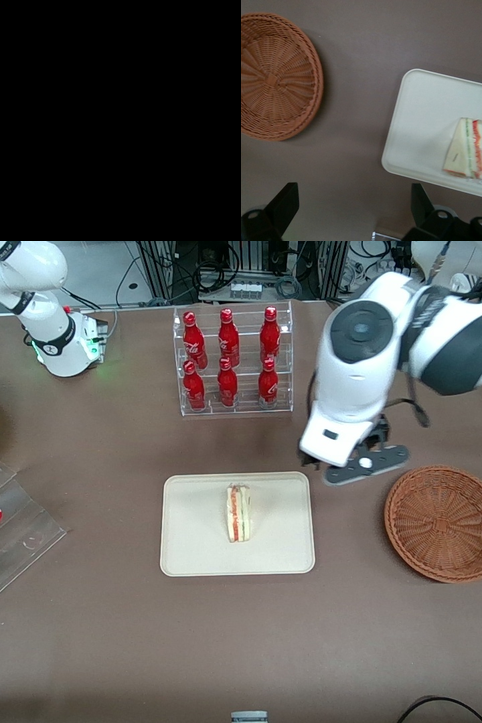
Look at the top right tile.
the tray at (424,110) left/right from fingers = 14.5 centimeters right
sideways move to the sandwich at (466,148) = 21.9 centimeters right
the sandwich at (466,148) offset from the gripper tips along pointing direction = 24.8 centimeters
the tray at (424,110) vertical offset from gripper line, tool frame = 3.0 centimeters up
